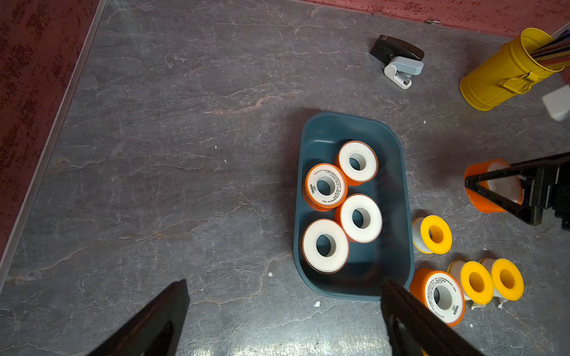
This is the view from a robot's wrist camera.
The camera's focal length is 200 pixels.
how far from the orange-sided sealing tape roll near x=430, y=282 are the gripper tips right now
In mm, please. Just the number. 323
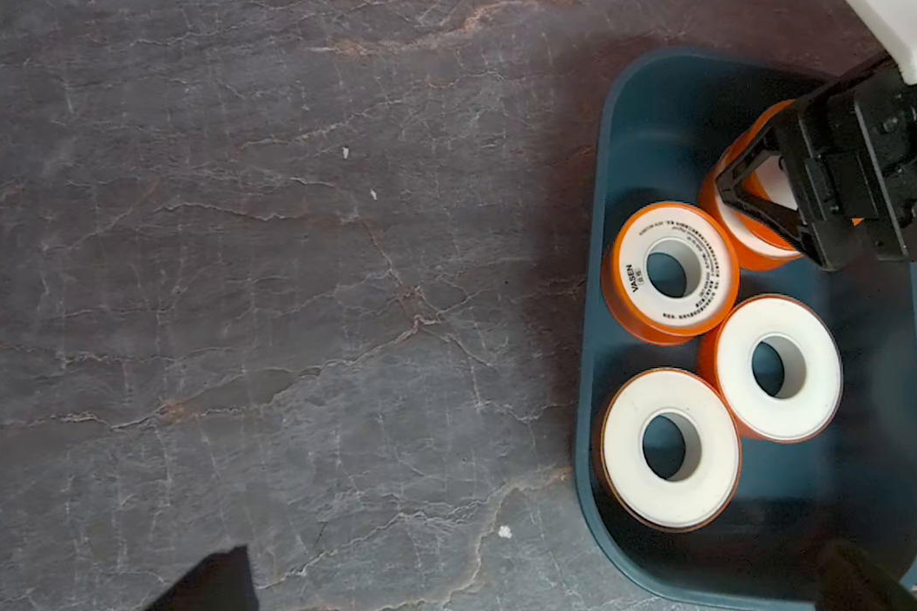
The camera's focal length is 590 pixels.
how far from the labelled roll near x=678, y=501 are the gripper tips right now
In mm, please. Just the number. 207
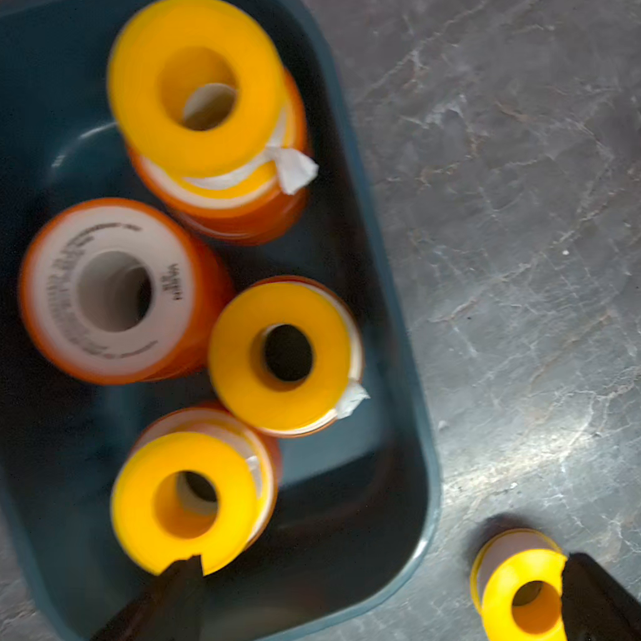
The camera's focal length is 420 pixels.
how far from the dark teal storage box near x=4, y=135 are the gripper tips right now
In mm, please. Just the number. 230
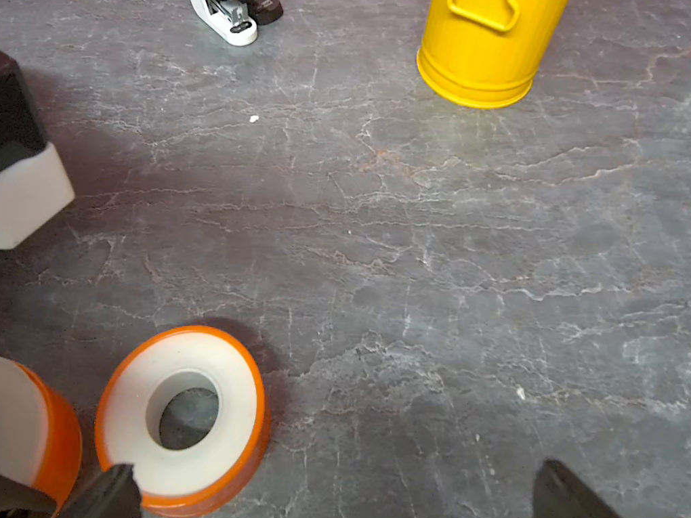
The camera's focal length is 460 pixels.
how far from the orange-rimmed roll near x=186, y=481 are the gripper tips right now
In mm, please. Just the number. 111
